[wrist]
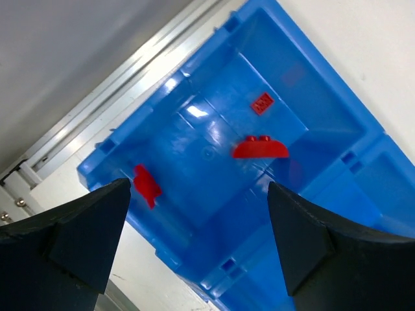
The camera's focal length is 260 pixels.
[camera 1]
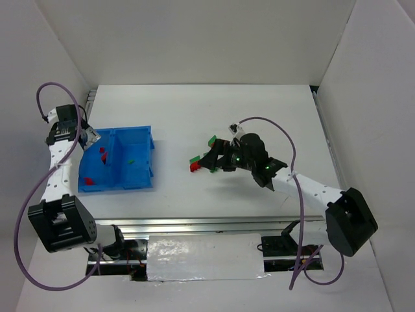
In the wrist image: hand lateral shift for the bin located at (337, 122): 12.5 centimetres right
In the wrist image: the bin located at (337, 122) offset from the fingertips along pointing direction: 9.2 centimetres
